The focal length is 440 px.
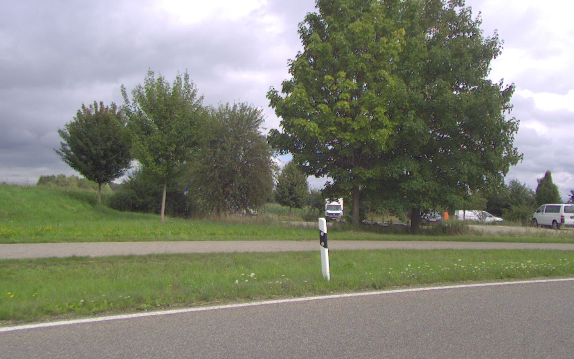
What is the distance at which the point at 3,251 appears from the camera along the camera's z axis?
790 centimetres

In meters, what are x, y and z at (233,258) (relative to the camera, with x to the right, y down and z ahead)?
(-1.12, 1.58, 8.96)

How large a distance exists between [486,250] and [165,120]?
1382 centimetres

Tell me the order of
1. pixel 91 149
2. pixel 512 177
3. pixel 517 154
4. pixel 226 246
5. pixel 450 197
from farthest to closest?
pixel 512 177 → pixel 91 149 → pixel 517 154 → pixel 450 197 → pixel 226 246

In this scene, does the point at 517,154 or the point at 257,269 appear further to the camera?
the point at 517,154

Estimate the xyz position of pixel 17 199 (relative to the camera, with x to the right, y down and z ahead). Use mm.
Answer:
(-11825, 820, 18467)

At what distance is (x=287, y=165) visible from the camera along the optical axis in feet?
179

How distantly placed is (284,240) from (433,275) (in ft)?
18.0

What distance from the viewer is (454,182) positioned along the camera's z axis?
18189 mm

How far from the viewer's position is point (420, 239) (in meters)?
14.8

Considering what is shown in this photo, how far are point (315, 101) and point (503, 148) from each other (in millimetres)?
7758

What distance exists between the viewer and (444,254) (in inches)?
462

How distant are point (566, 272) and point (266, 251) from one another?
5.94 metres

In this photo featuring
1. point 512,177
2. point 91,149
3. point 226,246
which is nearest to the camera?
point 226,246

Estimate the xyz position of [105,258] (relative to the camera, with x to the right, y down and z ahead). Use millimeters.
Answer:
(-3414, 1417, 7950)

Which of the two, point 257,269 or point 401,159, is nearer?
point 257,269

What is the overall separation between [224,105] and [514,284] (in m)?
25.6

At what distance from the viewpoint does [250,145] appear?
96.7 ft

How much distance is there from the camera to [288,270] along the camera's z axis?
783 cm

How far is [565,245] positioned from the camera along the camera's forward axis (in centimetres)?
1437

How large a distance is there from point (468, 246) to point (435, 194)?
16.0 ft

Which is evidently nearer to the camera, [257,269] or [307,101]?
[257,269]

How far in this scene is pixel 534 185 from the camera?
53879mm
